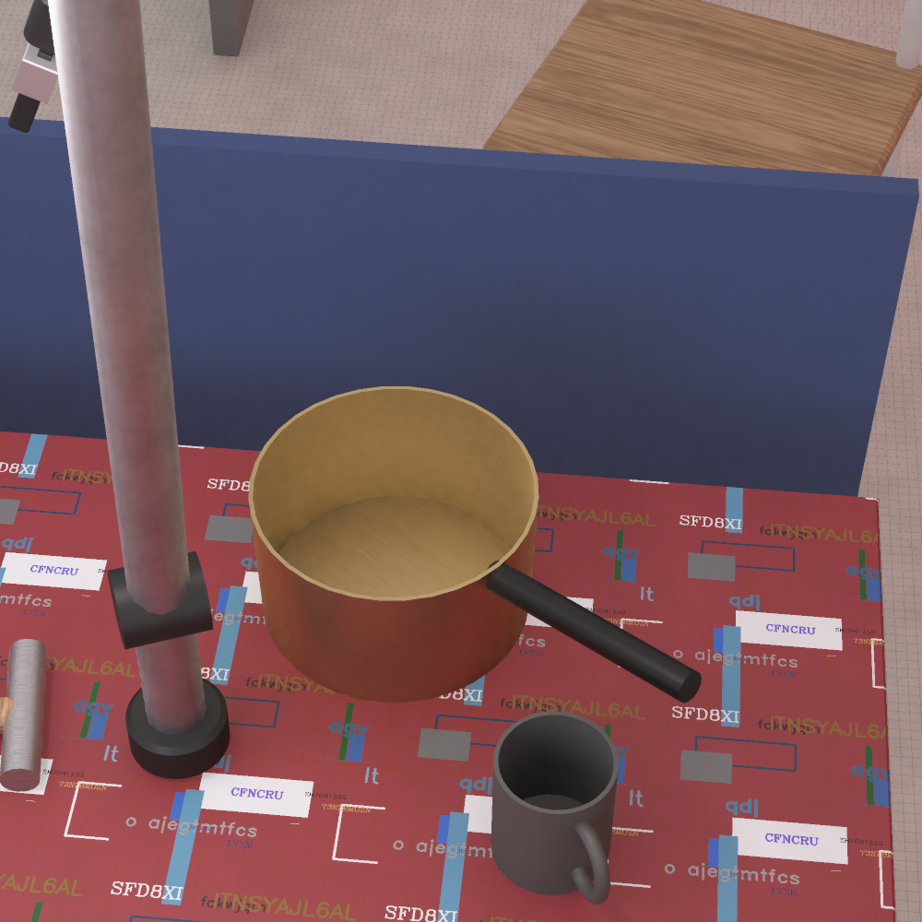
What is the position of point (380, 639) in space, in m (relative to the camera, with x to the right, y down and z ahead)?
(-0.054, 0.120, 1.490)

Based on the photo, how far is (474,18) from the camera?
11.672 ft

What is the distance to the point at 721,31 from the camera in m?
2.77

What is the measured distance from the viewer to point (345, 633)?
1.49m

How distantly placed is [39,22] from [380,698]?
0.51 metres

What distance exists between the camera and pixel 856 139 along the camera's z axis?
2625 mm

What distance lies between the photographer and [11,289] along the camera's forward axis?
1.82 metres

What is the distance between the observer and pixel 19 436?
1.72 metres

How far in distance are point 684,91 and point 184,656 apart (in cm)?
145.3

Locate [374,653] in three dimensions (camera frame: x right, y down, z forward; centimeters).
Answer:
(-5.8, 13.0, 150.3)

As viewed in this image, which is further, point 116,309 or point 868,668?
point 868,668

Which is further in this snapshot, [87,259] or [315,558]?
[315,558]

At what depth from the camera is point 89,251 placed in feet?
3.58

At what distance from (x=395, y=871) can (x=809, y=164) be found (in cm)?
137.4

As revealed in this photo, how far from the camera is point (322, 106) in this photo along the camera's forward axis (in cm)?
340.0

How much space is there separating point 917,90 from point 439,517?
1285 mm

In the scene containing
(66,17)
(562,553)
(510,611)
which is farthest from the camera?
(562,553)

